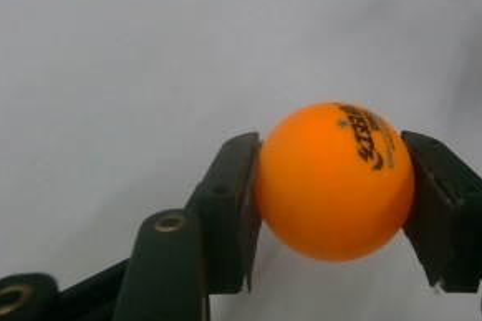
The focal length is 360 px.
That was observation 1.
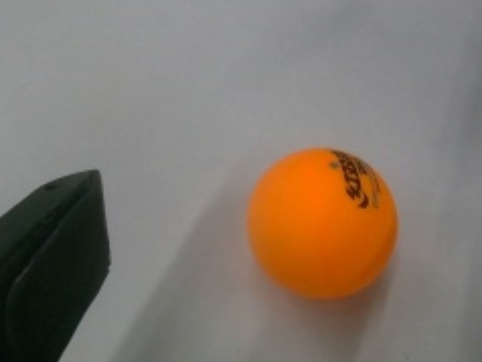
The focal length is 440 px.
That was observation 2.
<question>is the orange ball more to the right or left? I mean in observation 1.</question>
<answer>right</answer>
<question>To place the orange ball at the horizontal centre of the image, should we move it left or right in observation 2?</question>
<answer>left</answer>
